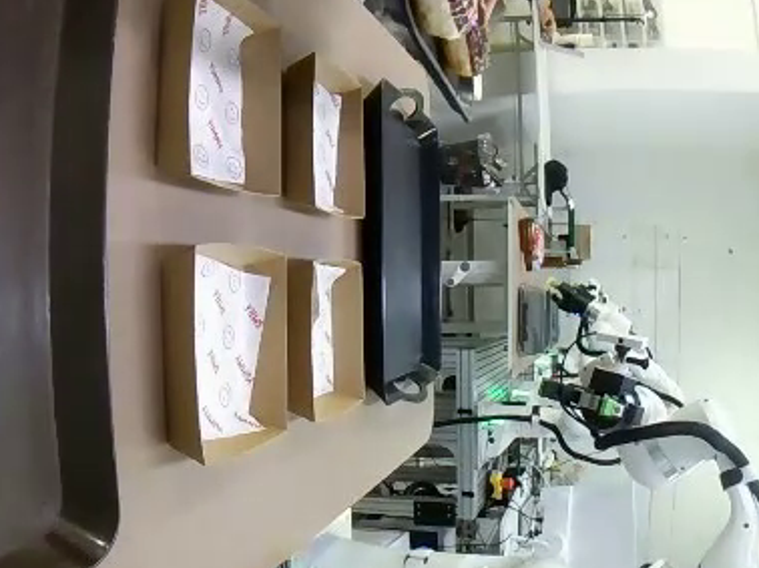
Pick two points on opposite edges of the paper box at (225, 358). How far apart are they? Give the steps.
Real span ≈ 16.0 cm
Edge pixels: (225, 245), (225, 458)
Apparent span = 458 − 245 = 213 px
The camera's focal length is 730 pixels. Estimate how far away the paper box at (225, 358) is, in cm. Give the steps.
Distance from the camera = focal length × real span ÷ apparent span = 730 × 16.0 ÷ 213 = 54.8 cm
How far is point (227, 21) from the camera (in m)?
0.501
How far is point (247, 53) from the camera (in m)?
0.532
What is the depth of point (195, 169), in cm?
47.8
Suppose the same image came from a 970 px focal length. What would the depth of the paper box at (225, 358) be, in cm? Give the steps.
Distance from the camera = focal length × real span ÷ apparent span = 970 × 16.0 ÷ 213 = 72.9 cm
